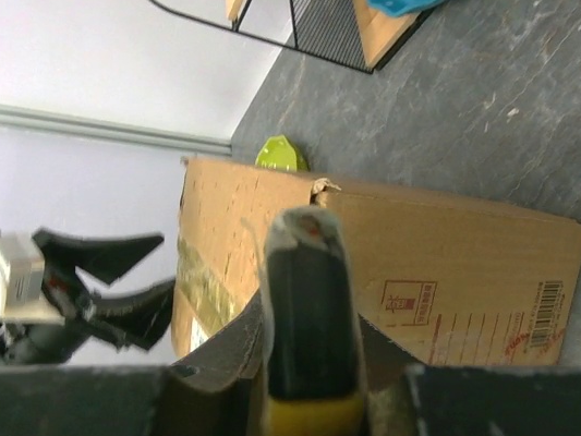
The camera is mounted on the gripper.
Query: distance pixel (148,273) and pixel (510,339)
[centimetres] Tell me briefly.
Result: A string stretched from pixel (148,273) to pixel (510,339) would measure 71.3 cm.
Query: Estimate the camera's range to pixel (293,176). [centimetres] Tell me briefly.
Result: The camera sees pixel (293,176) at a depth of 18.2 cm.
Query: between pixel (551,337) and pixel (148,136) which is further from camera
Tell me briefly.
Result: In this photo, of pixel (551,337) and pixel (148,136), the more distant one is pixel (148,136).
